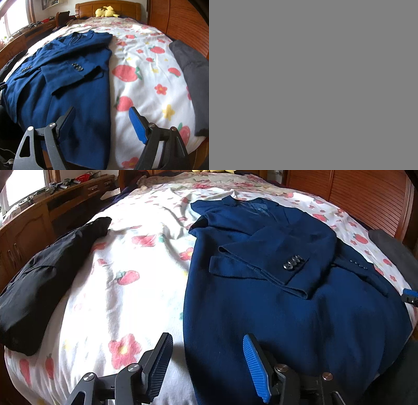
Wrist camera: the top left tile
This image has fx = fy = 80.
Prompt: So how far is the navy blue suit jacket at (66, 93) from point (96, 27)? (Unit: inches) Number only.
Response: 31.6

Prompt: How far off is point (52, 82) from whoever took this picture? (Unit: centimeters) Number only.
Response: 16.0

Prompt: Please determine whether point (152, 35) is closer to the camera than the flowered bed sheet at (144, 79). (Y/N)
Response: N

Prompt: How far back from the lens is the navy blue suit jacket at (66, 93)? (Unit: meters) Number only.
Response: 0.151

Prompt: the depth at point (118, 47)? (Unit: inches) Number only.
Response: 12.8

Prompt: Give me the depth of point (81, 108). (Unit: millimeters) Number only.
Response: 132

